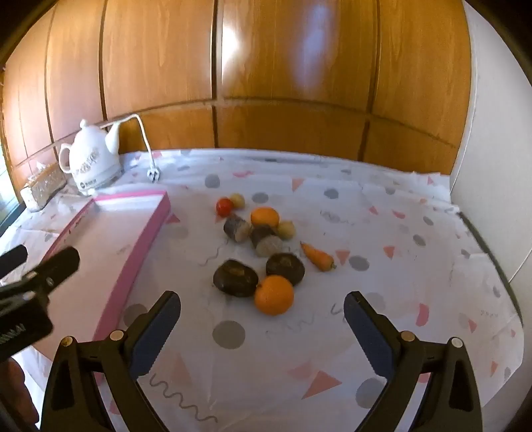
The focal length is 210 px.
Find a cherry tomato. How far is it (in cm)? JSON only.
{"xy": [224, 206], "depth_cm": 30.6}
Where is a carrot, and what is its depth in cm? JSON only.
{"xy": [322, 260], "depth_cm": 23.6}
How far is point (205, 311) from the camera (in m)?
0.189
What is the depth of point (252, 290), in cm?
19.6
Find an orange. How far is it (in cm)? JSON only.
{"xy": [274, 294], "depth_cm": 17.8}
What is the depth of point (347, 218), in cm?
32.6
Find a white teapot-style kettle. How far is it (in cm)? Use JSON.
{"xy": [93, 165], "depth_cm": 35.2}
